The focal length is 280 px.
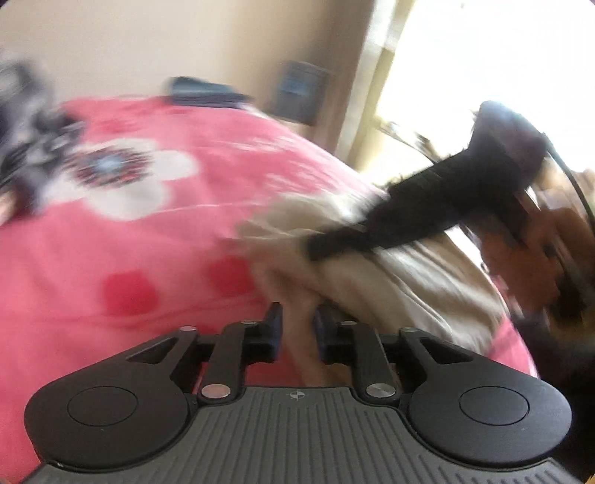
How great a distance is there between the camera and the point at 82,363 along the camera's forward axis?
110 millimetres

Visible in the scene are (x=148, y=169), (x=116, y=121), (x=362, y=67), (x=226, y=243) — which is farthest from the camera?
(x=362, y=67)

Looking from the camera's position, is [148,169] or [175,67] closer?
[148,169]

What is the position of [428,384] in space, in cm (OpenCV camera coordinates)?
(3.6, 3.8, 6.1)

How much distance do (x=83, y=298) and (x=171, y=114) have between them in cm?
55.6

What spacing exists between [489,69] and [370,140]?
1199mm

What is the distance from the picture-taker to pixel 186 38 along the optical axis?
1.136m

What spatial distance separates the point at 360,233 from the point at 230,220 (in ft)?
0.511

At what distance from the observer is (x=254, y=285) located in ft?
0.712

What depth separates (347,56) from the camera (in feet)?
4.335

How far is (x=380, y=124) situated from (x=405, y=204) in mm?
1813

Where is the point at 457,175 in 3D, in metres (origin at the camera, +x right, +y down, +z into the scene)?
(0.091, -0.038, 0.134)

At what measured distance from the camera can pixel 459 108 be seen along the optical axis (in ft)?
5.364

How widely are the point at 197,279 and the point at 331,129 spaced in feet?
5.286

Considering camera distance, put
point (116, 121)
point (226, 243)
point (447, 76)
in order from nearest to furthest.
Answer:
point (226, 243), point (116, 121), point (447, 76)

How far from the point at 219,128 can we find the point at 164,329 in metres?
0.478

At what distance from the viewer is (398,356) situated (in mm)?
89

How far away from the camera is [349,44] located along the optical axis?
4.213 feet

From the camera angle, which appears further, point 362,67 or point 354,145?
point 354,145

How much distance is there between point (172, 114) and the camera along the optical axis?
1.816 feet

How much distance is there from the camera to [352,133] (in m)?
1.656

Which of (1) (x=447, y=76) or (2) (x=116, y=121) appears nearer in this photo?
(2) (x=116, y=121)

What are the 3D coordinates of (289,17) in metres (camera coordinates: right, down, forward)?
(-0.034, -1.389, 1.298)
